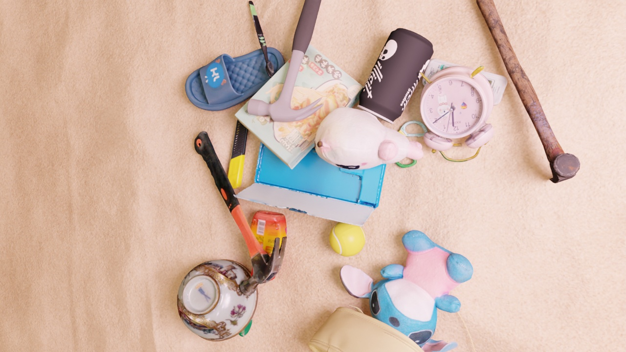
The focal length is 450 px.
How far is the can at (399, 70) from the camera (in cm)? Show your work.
Opposite edges: (416, 33), (375, 115)
Real size across the line of sight ≈ 15.8 cm
Size in the image = √((416 − 375)² + (115 − 33)²) = 92 px
Depth = focal length × real size / size in the image = 450 × 15.8 / 92 = 77.3 cm
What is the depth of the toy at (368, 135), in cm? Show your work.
Opposite edges: (317, 130), (422, 156)
Real size across the line of sight ≈ 18.1 cm
Size in the image = √((422 − 317)² + (156 − 130)²) = 108 px
Depth = focal length × real size / size in the image = 450 × 18.1 / 108 = 75.4 cm
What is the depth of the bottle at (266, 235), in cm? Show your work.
Opposite edges: (268, 211), (268, 254)
Real size across the line of sight ≈ 8.5 cm
Size in the image = 254 − 211 = 43 px
Depth = focal length × real size / size in the image = 450 × 8.5 / 43 = 89.0 cm
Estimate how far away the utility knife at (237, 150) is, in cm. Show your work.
Opposite edges: (241, 123), (233, 188)
Real size across the line of sight ≈ 13.3 cm
Size in the image = √((241 − 233)² + (188 − 123)²) = 65 px
Depth = focal length × real size / size in the image = 450 × 13.3 / 65 = 92.1 cm
